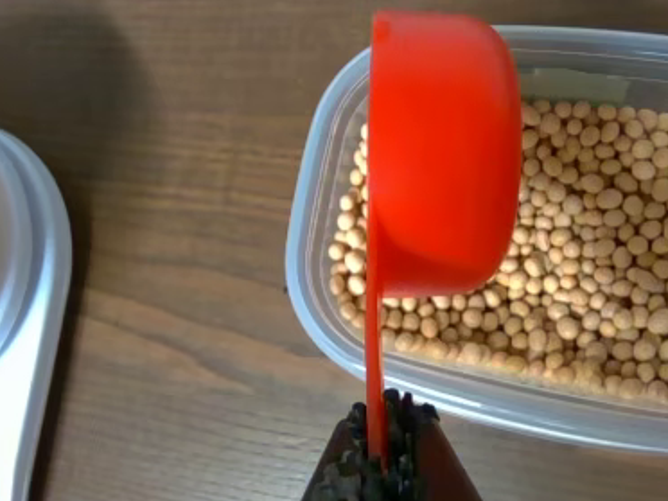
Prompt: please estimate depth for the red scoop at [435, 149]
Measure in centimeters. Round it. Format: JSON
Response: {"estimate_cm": 10}

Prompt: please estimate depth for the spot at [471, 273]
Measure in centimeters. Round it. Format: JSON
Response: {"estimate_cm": 10}

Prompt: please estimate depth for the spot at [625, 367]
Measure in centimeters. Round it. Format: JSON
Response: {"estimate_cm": 18}

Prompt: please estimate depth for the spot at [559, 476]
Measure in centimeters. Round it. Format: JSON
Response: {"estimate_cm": 22}

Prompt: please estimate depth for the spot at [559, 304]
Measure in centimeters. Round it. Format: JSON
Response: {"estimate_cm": 19}

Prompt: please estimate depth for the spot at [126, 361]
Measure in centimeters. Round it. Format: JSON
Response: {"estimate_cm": 28}

